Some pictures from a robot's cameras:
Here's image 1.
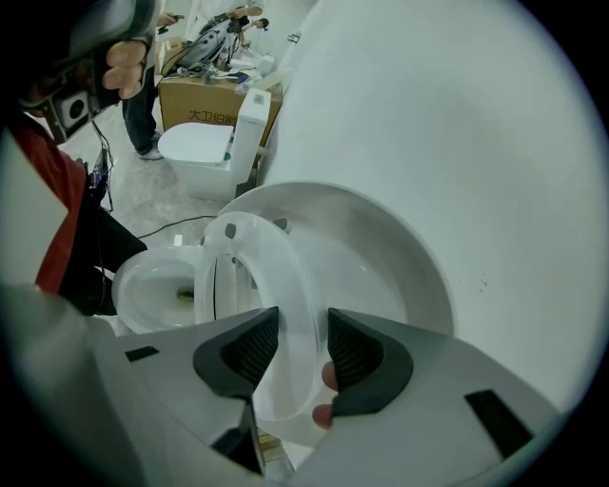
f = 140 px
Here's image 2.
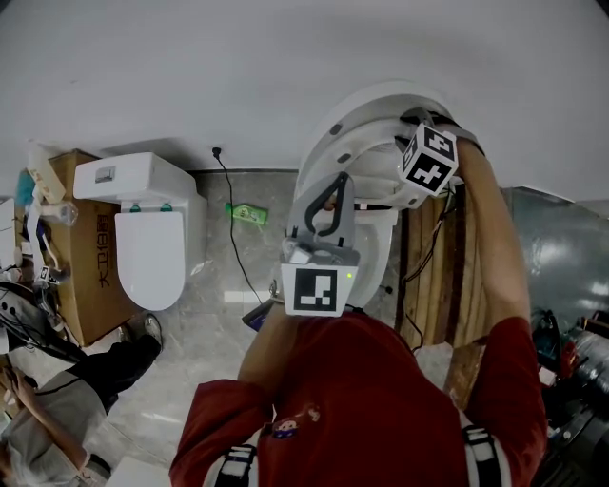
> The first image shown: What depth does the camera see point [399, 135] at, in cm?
Point [399, 135] appears at a camera distance of 12.5 centimetres.
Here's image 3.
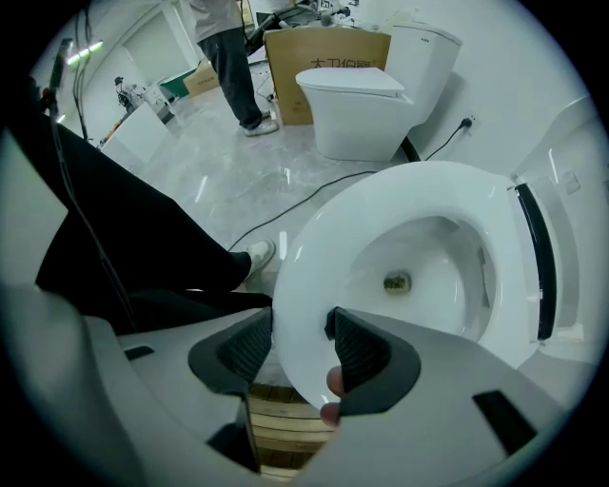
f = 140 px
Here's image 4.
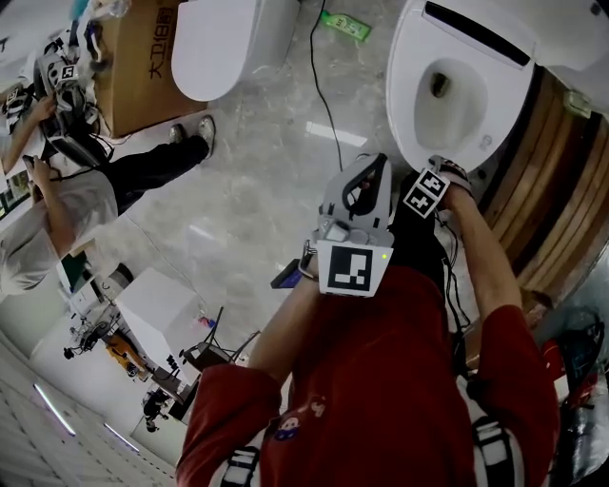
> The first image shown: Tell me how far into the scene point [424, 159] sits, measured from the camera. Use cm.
In camera coordinates, point [424, 159] has a depth of 10.4 centimetres.
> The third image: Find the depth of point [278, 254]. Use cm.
Point [278, 254] is at a depth of 61.3 centimetres.
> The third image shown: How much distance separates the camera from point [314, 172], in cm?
Point [314, 172] lies at roughly 72.0 centimetres from the camera.
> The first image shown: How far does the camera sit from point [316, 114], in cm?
From the lens, point [316, 114] is about 30.5 centimetres away.
